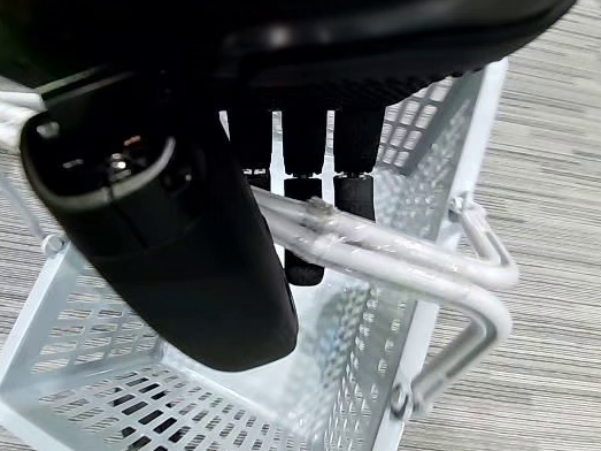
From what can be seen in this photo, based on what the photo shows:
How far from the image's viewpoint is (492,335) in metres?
0.13

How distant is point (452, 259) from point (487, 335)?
0.141 feet

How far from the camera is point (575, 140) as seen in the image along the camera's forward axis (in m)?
0.89

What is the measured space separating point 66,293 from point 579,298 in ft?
2.76

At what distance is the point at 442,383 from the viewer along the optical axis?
182 mm

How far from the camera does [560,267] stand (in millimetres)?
724

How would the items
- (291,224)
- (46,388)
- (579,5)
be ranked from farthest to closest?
(579,5), (46,388), (291,224)

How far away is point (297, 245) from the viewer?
0.10m

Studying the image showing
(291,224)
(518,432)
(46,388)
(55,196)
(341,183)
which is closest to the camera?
(55,196)

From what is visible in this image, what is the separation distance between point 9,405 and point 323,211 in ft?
0.92

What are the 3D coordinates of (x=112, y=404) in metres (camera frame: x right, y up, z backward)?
(-0.149, -0.141, -0.267)

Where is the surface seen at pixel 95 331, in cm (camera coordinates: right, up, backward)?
(-16.9, -8.8, -27.7)

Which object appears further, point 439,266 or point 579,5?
point 579,5

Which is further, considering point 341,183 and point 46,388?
point 46,388

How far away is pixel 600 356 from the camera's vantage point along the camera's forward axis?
0.65 meters

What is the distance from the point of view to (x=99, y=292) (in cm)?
27.0

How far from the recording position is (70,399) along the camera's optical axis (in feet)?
0.84

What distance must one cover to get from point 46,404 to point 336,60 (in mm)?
325

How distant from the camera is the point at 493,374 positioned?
2.013 ft

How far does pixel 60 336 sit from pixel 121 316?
0.05 m

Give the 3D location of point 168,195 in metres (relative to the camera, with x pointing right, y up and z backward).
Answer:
(-0.019, 0.004, -0.047)

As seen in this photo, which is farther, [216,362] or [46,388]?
[46,388]

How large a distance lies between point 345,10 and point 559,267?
2.791ft
